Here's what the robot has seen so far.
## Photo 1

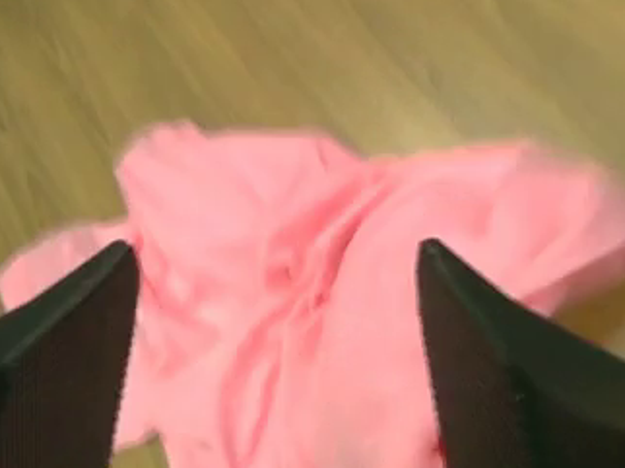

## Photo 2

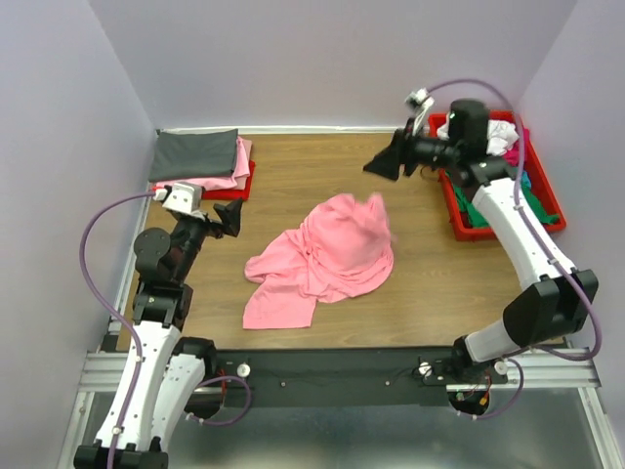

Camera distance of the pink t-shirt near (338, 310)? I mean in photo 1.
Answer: 438mm
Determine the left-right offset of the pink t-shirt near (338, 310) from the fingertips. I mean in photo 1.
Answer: 27mm to the right
